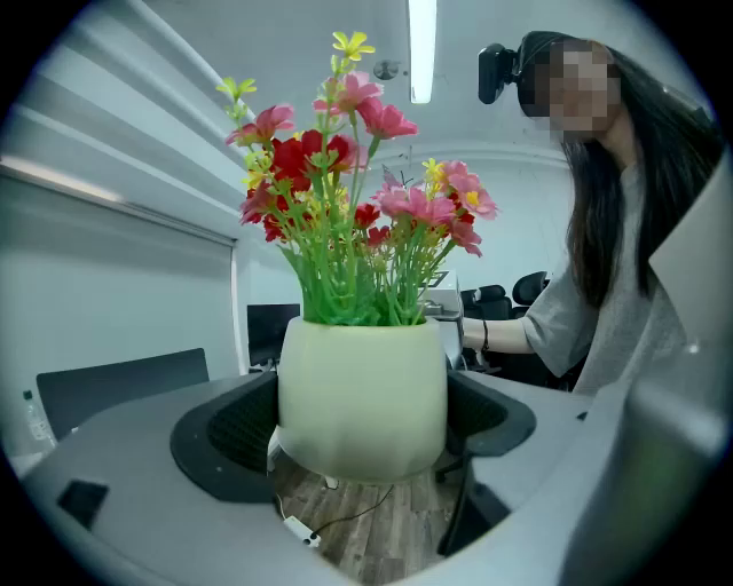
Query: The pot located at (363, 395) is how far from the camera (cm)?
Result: 6.2 centimeters
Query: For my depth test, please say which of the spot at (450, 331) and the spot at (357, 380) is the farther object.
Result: the spot at (450, 331)
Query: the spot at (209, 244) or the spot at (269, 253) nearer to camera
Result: the spot at (209, 244)
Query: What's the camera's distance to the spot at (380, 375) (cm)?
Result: 6.3 centimeters
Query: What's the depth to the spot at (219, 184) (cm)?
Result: 75.2 centimeters
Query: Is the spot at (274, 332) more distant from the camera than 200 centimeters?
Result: no
